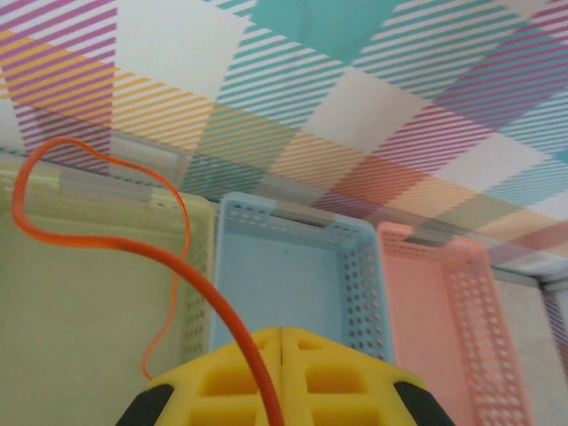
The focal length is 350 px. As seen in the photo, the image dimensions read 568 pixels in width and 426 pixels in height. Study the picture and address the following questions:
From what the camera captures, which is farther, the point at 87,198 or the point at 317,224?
the point at 317,224

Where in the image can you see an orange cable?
[107, 240]

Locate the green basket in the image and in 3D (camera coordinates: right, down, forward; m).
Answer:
[81,311], at (-0.198, 0.097, 0.347)

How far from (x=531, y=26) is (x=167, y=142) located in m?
0.332

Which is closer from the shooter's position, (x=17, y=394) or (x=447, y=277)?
(x=17, y=394)

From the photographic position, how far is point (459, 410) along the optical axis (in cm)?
49.2

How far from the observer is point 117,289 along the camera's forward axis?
368mm

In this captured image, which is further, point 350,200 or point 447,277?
point 447,277

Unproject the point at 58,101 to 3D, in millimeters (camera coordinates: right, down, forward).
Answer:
(-209, -107, 327)

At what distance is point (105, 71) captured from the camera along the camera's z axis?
29.4 centimetres

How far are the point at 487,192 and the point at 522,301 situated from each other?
1.154ft

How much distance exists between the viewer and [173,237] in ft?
1.346

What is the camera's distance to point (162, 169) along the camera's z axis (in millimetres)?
419

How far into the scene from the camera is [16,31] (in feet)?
0.866

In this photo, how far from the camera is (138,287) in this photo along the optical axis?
37.7cm

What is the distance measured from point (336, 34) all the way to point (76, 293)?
34.1 centimetres

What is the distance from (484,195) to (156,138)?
41.1cm

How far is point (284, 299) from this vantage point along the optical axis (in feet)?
1.459

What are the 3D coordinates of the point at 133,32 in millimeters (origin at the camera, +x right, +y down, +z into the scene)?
(-110, -137, 260)
